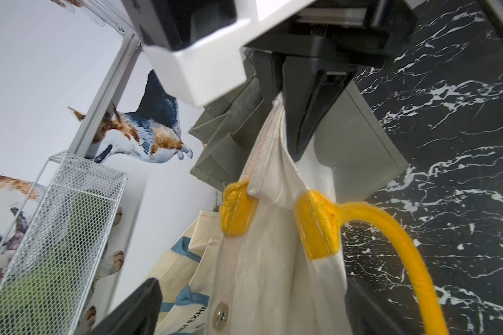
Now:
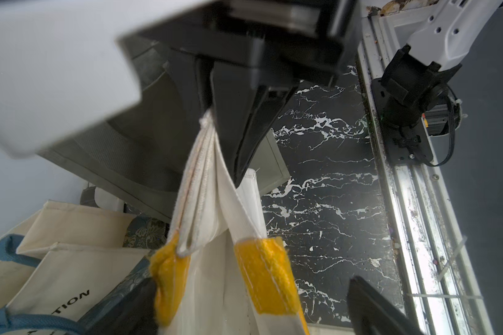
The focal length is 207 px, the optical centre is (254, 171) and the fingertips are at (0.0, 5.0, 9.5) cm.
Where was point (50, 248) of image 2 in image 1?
[208, 242]
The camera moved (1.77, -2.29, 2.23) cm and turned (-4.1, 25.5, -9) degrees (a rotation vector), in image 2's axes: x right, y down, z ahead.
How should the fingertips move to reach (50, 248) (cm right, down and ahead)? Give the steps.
Match in image 1: (208, 242)
Lens distortion: small
Without the rotation = (208, 242) rotated by (4.1, -25.5, 9) degrees = (82, 223)
Shift in x = 82 - 50 = 32 px
Pixels from centre = 82 - 254 = -172 px
Depth = (focal length * move right - pixels from centre * move ahead) / shift = (207 * 1.77 - (-172) * 2.23) / 32 = (366.39 - (-383.56)) / 32 = 749.95 / 32 = 23.4 cm
Right of the camera ≈ -23.2 cm
Down from the camera ≈ 8.1 cm
Offset = (right, down, depth) - fingertips = (-23.2, 8.1, 23.4) - (0.0, 5.0, 9.5) = (-23.2, 3.1, 13.9) cm
Would closing now pinch that exact spot? no
